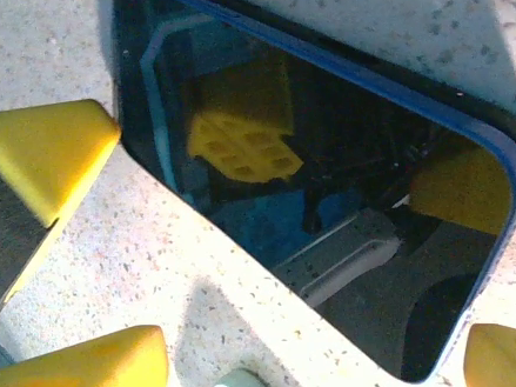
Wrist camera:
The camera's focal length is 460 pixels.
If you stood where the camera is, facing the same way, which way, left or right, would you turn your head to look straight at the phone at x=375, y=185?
Right.
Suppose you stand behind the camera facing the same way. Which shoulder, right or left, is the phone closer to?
Right.
